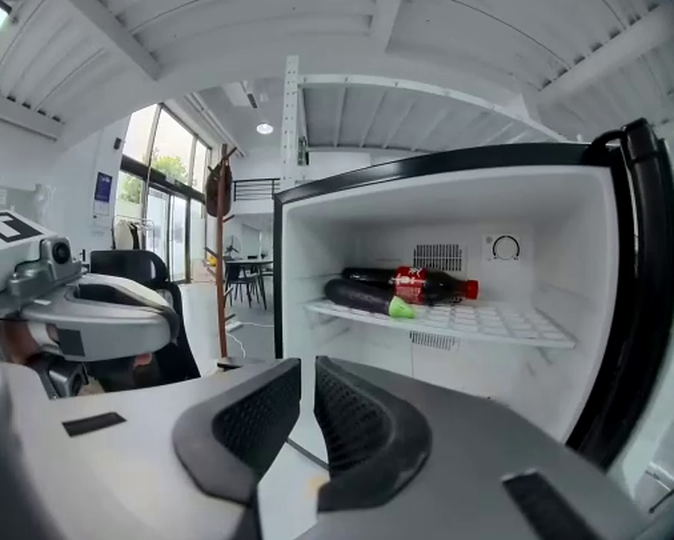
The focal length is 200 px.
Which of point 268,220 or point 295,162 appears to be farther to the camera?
point 268,220

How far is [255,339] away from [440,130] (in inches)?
106.89

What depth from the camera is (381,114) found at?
2.725 feet

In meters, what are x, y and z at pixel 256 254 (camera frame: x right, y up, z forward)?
(-2.517, 0.490, 5.969)

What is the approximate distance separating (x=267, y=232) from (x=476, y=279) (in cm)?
643.7

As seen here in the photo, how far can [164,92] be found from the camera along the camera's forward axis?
0.97 meters

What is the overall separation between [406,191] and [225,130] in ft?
20.63

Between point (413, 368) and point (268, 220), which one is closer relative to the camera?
point (413, 368)

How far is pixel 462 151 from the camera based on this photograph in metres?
0.15

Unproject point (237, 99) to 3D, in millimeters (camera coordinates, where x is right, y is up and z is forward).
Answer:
(-2128, 3868, 3316)

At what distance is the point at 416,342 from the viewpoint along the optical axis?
1.288 ft

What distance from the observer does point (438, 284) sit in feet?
0.99

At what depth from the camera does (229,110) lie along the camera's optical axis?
3614 mm

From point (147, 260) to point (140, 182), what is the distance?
12.961 ft

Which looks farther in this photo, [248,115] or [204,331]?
[248,115]

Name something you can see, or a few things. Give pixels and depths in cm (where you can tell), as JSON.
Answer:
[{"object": "cola bottle", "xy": [429, 283], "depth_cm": 30.6}, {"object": "door", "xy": [644, 316]}]

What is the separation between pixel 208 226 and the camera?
5061mm

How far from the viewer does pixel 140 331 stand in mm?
85
